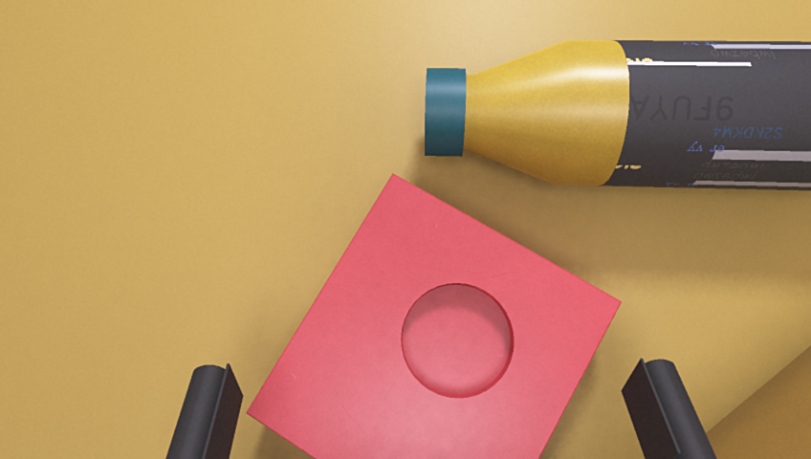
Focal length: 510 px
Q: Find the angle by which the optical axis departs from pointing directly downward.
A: 11°
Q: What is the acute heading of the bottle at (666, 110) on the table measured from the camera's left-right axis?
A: 2°
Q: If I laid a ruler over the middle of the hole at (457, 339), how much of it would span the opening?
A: 35 millimetres
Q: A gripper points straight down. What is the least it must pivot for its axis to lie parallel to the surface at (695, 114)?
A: 69°
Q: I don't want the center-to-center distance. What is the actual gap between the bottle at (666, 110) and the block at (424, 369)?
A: 12 millimetres
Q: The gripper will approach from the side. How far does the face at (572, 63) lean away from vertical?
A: 64°
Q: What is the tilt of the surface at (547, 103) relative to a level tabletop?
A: 25°
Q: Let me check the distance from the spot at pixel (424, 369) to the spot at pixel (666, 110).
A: 109 millimetres
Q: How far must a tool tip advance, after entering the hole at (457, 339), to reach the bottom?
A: 8 millimetres
